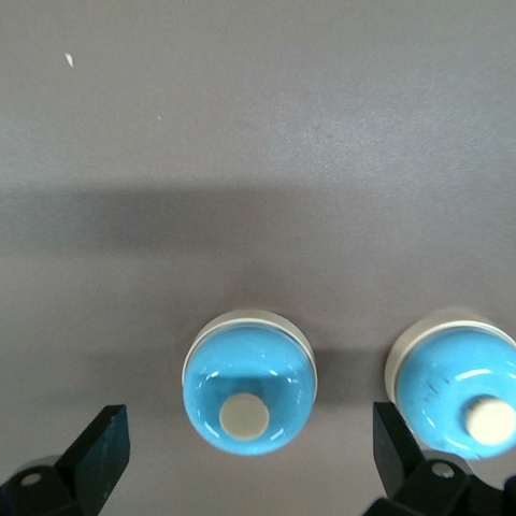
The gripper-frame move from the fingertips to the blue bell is 1mm to the left, 8mm up and 6mm forward.
